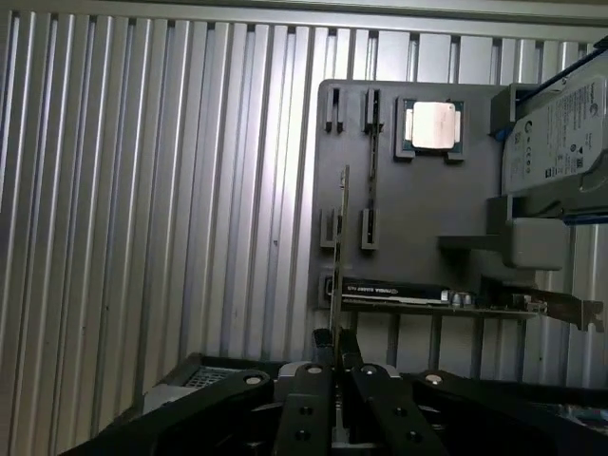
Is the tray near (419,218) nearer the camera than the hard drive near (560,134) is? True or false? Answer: False
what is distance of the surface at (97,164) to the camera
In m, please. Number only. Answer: 0.366
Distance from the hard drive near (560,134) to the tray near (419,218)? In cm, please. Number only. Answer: 12.5
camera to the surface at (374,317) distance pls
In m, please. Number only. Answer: 0.351
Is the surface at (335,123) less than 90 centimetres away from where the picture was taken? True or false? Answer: True
